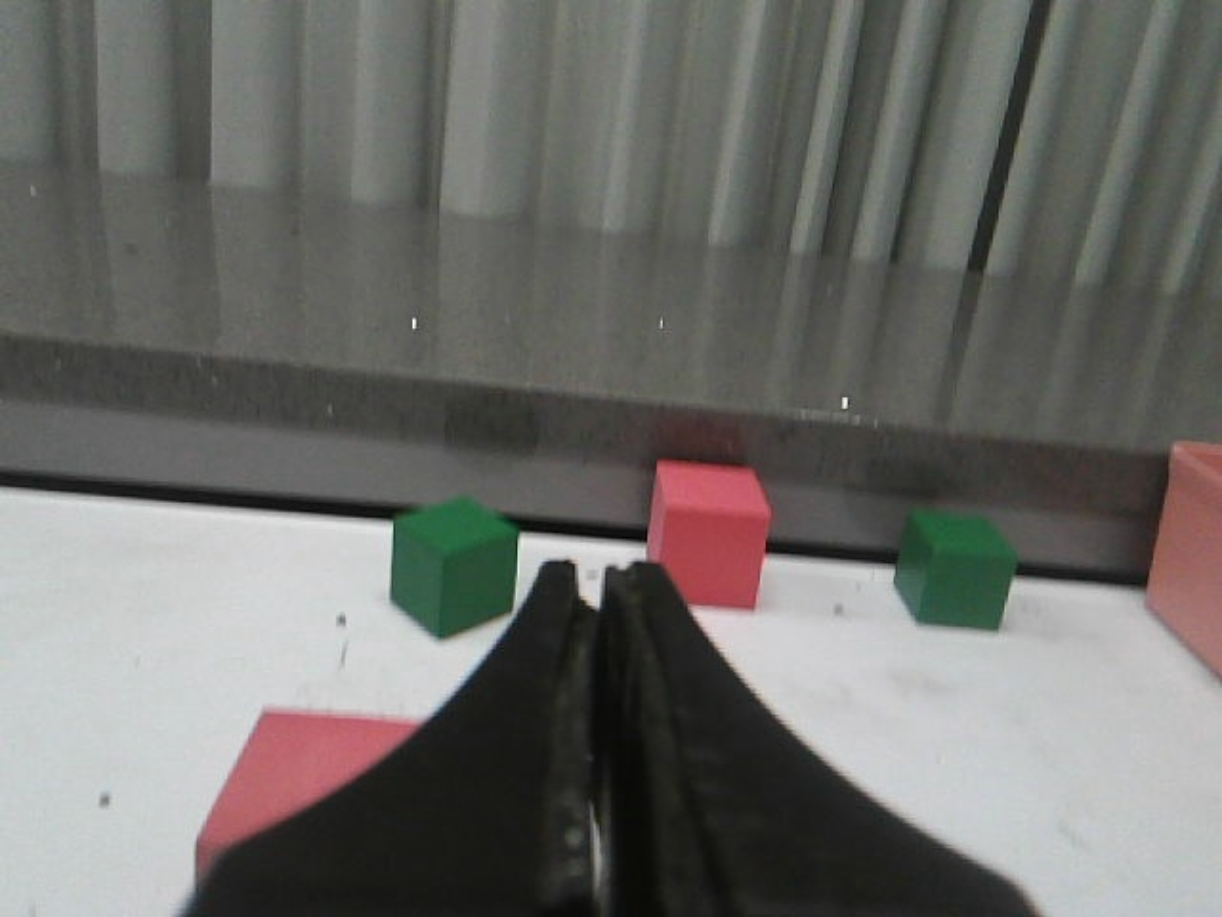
I'm wondering whether the pink cube at pixel (711, 514) is less wide than 3 centimeters. (yes/no) -> No
How far away does the pink cube at pixel (711, 514) sit from the point where this was shot in centimeters? Leave out the unit. -> 51.2
